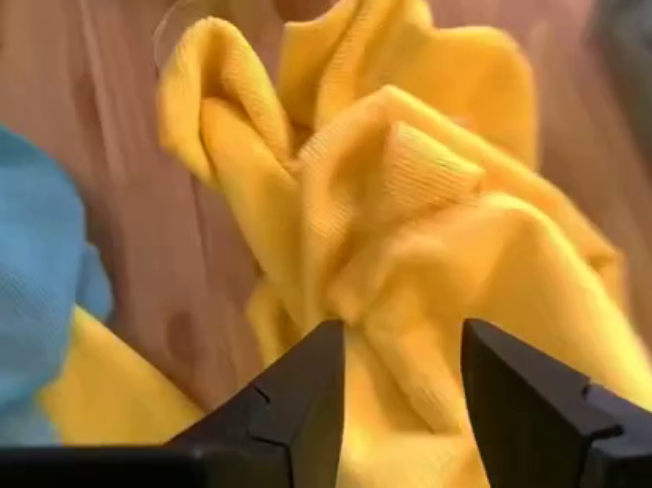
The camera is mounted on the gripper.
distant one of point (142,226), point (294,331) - point (142,226)
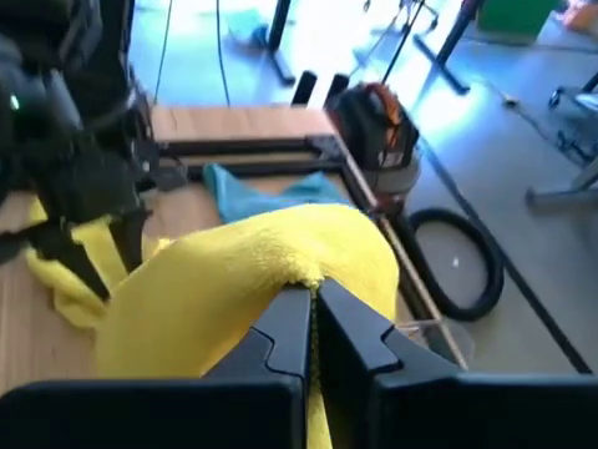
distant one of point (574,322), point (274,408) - point (574,322)
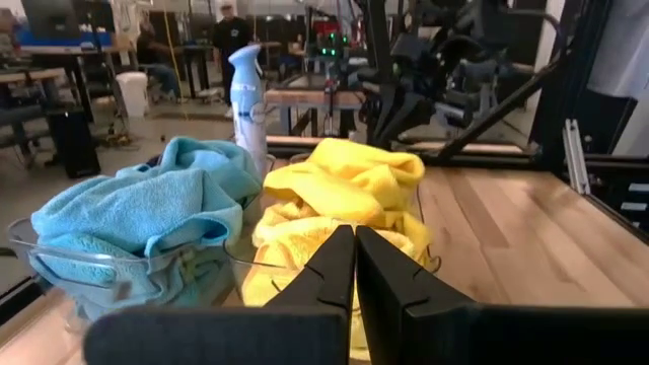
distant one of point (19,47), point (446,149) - point (19,47)
